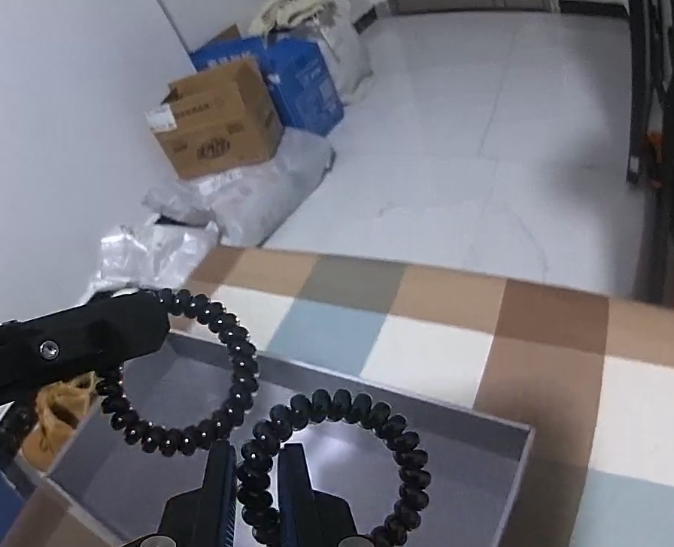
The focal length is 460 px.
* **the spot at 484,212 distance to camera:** 946 mm
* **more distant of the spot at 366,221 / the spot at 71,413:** The spot at 366,221
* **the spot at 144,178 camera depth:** 1101 mm
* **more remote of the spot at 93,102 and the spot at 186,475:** The spot at 93,102
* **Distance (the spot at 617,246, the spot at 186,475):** 860 mm
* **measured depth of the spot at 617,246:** 780 mm
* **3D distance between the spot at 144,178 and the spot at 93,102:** 247 mm
